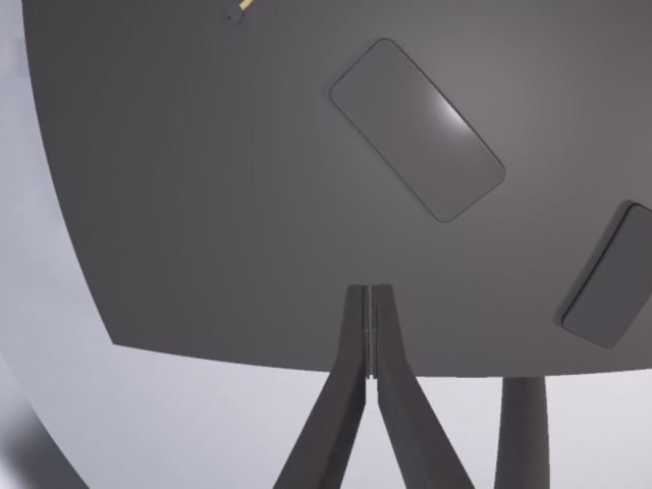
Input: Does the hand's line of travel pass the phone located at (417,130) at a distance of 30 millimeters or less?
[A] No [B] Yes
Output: A
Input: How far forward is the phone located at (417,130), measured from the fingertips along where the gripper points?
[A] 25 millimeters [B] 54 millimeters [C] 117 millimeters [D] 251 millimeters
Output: D
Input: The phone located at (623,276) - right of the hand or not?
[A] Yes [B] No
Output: A
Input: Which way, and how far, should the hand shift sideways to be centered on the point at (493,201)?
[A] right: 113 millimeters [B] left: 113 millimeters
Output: A
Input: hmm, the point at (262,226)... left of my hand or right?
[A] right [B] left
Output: B
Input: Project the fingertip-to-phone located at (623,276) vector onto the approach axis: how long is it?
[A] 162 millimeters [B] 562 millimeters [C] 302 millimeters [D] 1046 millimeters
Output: A
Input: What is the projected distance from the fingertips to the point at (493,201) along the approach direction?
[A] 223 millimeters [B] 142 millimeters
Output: A
